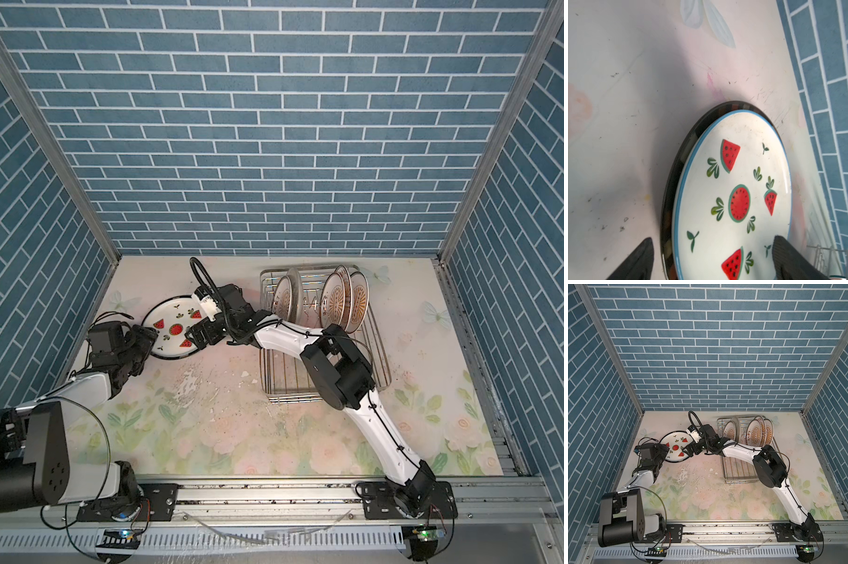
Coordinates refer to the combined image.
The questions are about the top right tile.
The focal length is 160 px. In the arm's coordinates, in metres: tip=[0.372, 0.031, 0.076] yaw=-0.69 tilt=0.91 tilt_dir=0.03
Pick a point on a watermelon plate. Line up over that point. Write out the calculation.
Watermelon plate: at (742, 174)
Spot straight below the gripper: (681, 229)
Gap right in the picture: about 0.101 m
Gap up in the picture: about 0.034 m
Picture right, in the arm's axes = (cos(yaw), sin(yaw)) = (cos(-0.69), sin(-0.69)) = (0.771, -0.637)
Picture up, in the arm's axes = (-sin(yaw), cos(yaw)) = (0.637, 0.771)
Move = gap right * picture right + gap up * picture up = 0.101 * (0.771, -0.637) + 0.034 * (0.637, 0.771) = (0.100, -0.038) m
New position = tip + move = (0.372, 0.031) + (0.100, -0.038) = (0.472, -0.007) m
Distance to move = sqrt(0.100^2 + (-0.038)^2) = 0.107 m
Lined up already (within 0.02 m)? 0.107 >= 0.02, so no
